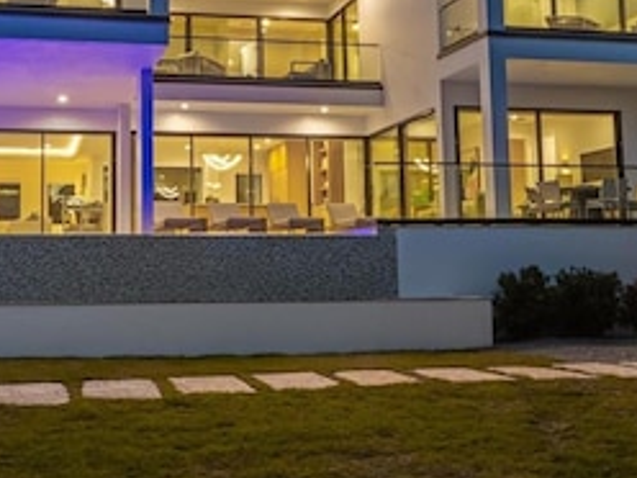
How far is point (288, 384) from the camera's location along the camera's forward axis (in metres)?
9.26

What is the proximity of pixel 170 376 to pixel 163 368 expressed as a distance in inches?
25.6

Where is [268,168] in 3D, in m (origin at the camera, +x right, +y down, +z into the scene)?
(-1.16, -1.62, 22.18)

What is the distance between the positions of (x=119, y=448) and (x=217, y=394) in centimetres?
194

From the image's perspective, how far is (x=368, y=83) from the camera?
69.8 ft

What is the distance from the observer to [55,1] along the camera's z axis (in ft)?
46.9

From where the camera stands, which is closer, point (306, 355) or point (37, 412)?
point (37, 412)

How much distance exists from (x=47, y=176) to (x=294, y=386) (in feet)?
36.7

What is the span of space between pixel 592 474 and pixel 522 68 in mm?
12736

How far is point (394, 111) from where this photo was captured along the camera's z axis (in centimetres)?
2079

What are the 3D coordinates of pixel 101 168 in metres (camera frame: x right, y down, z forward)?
(-4.33, -1.40, 19.03)

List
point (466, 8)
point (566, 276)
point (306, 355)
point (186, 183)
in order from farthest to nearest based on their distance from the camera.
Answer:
point (186, 183)
point (466, 8)
point (566, 276)
point (306, 355)

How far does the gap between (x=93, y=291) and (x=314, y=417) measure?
6.17 m

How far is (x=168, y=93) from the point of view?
19698 mm

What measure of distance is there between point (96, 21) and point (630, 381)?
8.87 meters

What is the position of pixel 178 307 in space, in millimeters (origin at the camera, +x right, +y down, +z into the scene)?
(-1732, 835, 11953)

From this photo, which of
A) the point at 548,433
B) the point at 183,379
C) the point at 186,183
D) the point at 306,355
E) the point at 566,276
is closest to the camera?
the point at 548,433

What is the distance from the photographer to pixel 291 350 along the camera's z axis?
12150 millimetres

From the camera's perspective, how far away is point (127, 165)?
61.9ft

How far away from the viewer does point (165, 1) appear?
1450cm

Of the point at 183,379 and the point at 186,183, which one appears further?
the point at 186,183

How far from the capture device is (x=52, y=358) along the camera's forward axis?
1126cm
